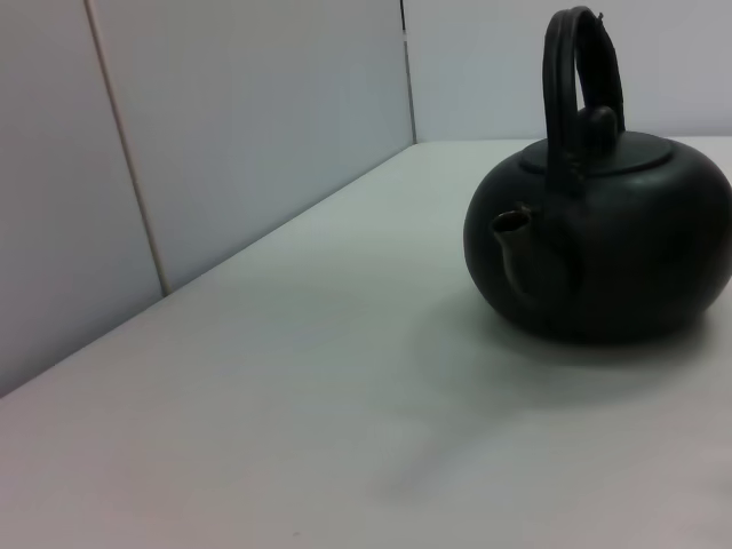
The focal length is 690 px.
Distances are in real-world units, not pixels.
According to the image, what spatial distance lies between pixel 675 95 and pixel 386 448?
518 millimetres

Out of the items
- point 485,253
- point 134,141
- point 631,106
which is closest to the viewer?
point 485,253

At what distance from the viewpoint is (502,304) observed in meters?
0.352

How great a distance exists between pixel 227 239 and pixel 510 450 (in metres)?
0.317

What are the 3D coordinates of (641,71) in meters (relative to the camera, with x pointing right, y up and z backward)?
(0.265, 0.193, -0.659)

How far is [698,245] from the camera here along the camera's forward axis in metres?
0.312

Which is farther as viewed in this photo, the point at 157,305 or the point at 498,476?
the point at 157,305

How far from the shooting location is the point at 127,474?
308mm

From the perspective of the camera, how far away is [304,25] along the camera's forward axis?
589mm

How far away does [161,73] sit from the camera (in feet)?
1.525

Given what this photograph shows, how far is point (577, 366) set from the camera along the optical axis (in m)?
0.334

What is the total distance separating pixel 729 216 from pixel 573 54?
0.103m

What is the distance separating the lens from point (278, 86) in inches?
22.39

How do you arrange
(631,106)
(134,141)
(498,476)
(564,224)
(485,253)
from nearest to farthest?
1. (498,476)
2. (564,224)
3. (485,253)
4. (134,141)
5. (631,106)

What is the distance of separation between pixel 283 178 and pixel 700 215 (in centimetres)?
35.5

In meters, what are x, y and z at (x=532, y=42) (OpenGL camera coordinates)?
(0.171, 0.231, -0.691)

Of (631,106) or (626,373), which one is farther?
(631,106)

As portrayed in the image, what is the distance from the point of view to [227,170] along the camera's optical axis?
1.734 ft

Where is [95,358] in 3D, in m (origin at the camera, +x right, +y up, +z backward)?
(-0.155, -0.048, -0.414)

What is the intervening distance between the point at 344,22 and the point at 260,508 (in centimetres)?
48.8

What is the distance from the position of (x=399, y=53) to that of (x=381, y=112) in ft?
0.237

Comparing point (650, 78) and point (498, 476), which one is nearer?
point (498, 476)

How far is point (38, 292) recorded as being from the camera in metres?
0.407
